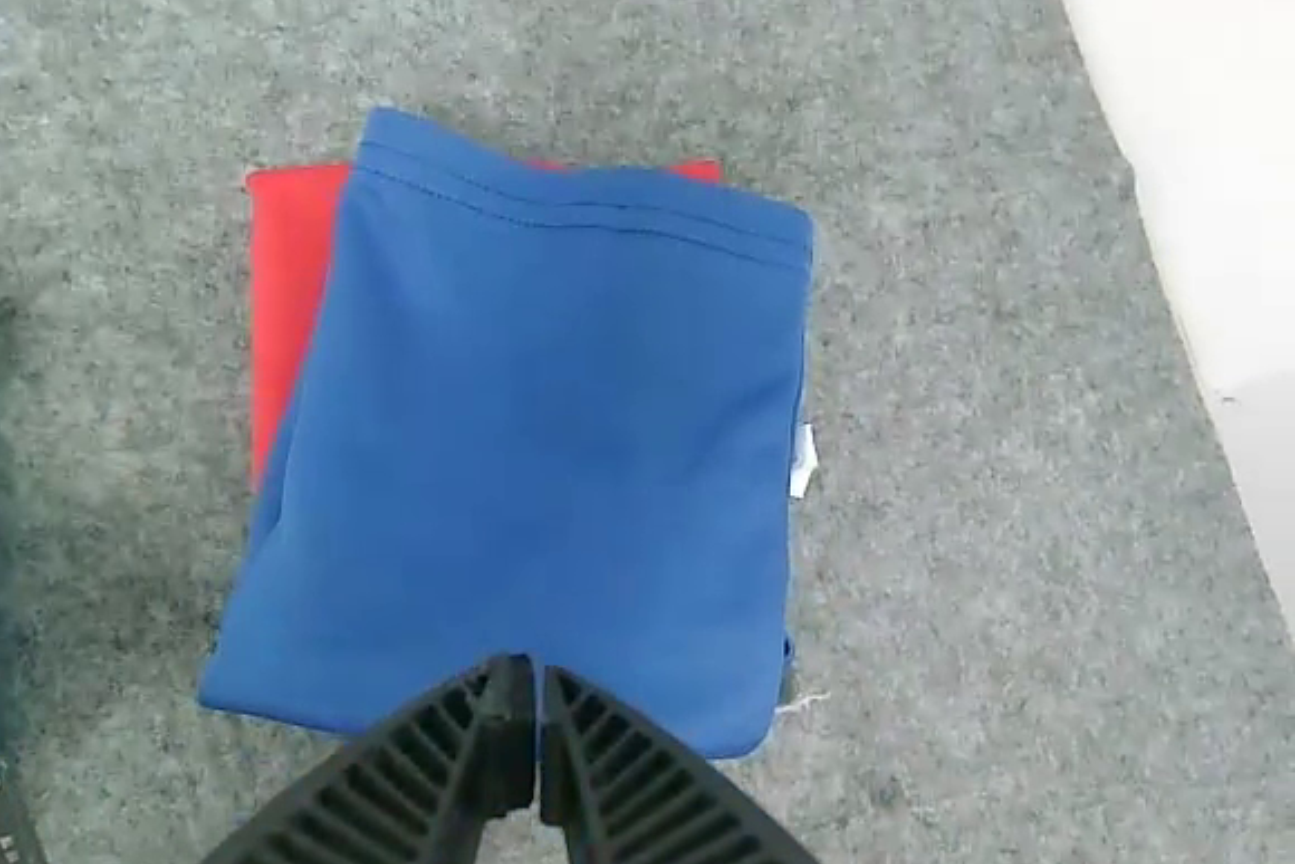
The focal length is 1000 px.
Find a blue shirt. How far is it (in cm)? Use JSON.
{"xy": [539, 434], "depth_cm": 27.2}
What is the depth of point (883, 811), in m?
0.358
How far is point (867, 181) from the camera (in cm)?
38.7
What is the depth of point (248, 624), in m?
0.257
